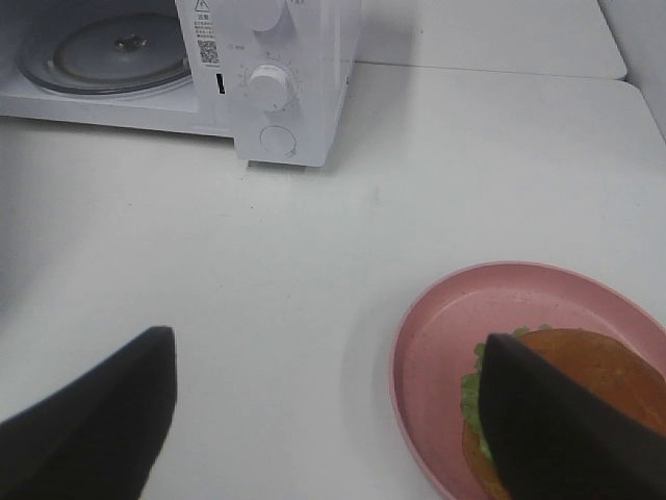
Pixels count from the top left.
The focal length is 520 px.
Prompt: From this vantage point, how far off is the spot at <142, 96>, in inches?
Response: about 21 in

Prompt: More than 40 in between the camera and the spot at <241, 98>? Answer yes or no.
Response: no

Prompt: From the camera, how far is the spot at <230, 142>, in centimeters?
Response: about 56 cm

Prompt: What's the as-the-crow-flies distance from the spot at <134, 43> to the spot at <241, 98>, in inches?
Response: about 8 in

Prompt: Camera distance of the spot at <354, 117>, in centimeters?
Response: about 60 cm

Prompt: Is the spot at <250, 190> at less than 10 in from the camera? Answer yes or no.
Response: no

